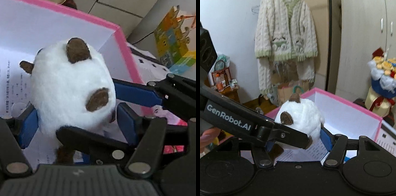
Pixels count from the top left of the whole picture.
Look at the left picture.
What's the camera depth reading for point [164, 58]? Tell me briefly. Close to 907 mm.
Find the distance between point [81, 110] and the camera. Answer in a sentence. I'd estimate 134 mm.
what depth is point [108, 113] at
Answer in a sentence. I'd estimate 143 mm.
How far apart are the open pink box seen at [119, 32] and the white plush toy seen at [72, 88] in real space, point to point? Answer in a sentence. It's about 209 mm.
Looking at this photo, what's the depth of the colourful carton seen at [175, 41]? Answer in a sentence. I'd estimate 824 mm.
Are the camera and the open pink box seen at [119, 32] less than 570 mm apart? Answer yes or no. Yes
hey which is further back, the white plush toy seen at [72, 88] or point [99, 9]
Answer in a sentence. That's point [99, 9].
